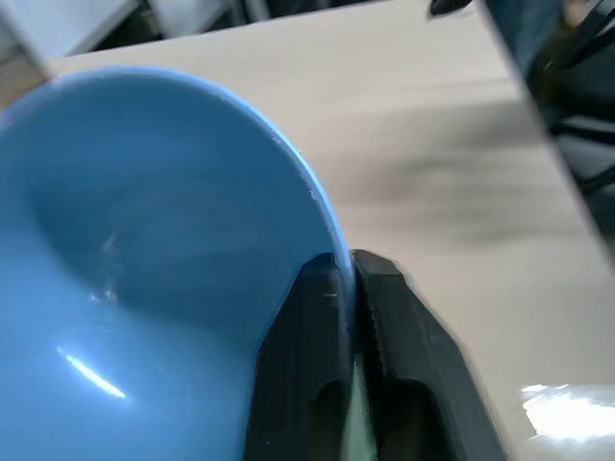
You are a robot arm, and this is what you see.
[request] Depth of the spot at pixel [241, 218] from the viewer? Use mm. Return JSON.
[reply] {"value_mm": 116}
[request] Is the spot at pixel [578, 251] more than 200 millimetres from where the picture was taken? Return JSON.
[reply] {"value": true}
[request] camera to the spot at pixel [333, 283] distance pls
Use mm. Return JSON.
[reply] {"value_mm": 73}
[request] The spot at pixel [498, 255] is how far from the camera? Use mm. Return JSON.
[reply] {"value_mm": 252}
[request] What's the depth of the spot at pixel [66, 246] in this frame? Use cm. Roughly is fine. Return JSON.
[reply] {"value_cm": 14}
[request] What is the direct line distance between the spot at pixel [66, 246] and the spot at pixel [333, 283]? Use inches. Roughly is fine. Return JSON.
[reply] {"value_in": 4}
